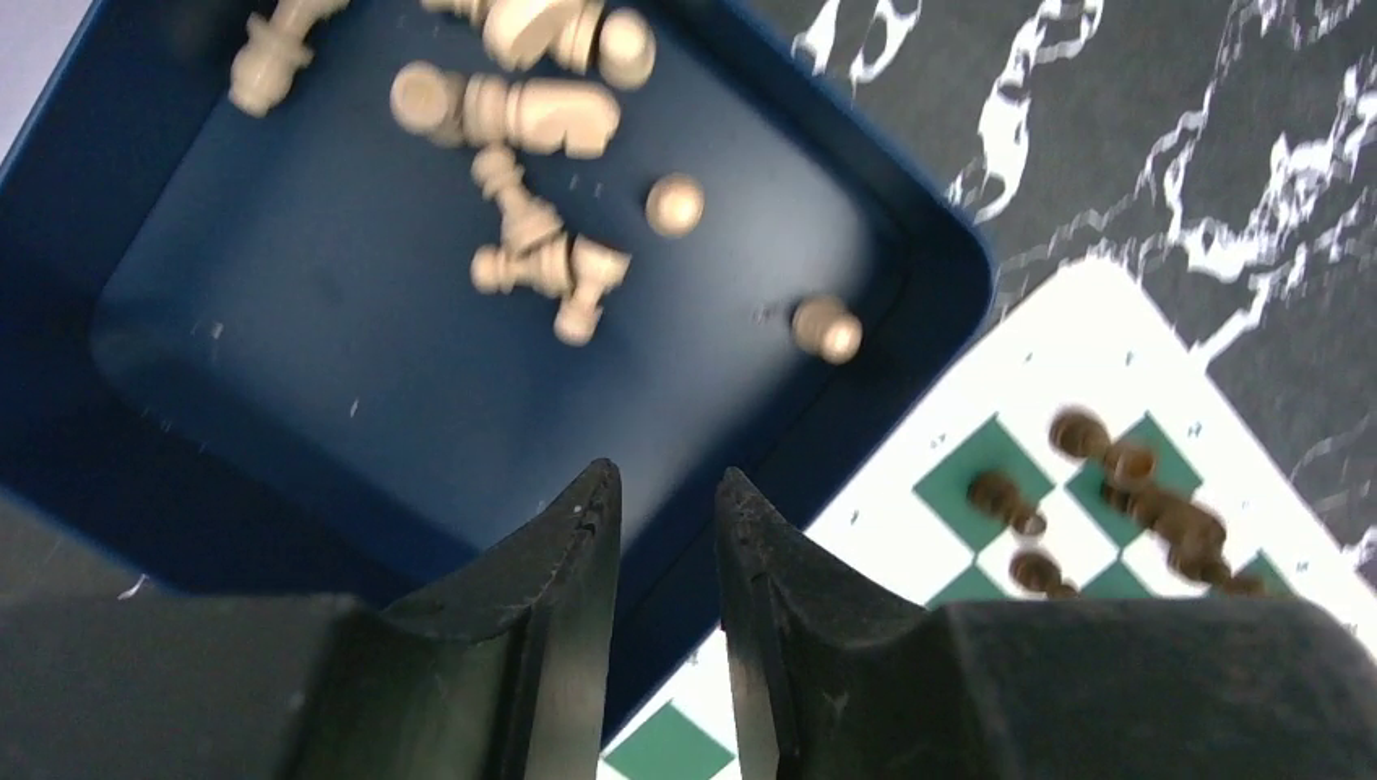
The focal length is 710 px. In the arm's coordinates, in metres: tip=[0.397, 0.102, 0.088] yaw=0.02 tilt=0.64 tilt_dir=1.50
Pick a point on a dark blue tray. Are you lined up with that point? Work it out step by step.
Dark blue tray: at (299, 418)
Where the gripper would land if it went straight down: (652, 401)
Offset right in the image ~ -0.106 m
Offset up in the image ~ -0.005 m
Image right, in the arm's axes = (cos(yaw), sin(yaw)) = (cos(0.02), sin(0.02)) = (1.000, 0.020)
Image up, in the arm's axes = (-sin(yaw), cos(yaw)) = (-0.020, 1.000)
Move = offset right * image right + offset up * image up = -0.106 * (1.000, 0.020) + (-0.005) * (-0.020, 1.000) = (-0.106, -0.007) m
Goal = tip + move = (0.397, 0.102) + (-0.106, -0.007) = (0.291, 0.095) m
Length of the move = sqrt((-0.106)**2 + (-0.007)**2) = 0.106 m
Lined up (within 0.02 m)? 0.106 >= 0.02, so no
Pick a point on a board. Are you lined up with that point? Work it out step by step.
Board: at (1082, 350)
Where the gripper would land if it went straight down: (652, 401)
Offset right in the image ~ 0.137 m
Offset up in the image ~ 0.015 m
Image right, in the arm's axes = (cos(yaw), sin(yaw)) = (cos(0.02), sin(0.02)) = (1.000, 0.020)
Image up, in the arm's axes = (-sin(yaw), cos(yaw)) = (-0.020, 1.000)
Move = offset right * image right + offset up * image up = 0.137 * (1.000, 0.020) + 0.015 * (-0.020, 1.000) = (0.137, 0.018) m
Goal = tip + move = (0.397, 0.102) + (0.137, 0.018) = (0.534, 0.120) m
Length of the move = sqrt(0.137**2 + 0.018**2) = 0.138 m
Lined up (within 0.02 m)? 0.138 >= 0.02, so no
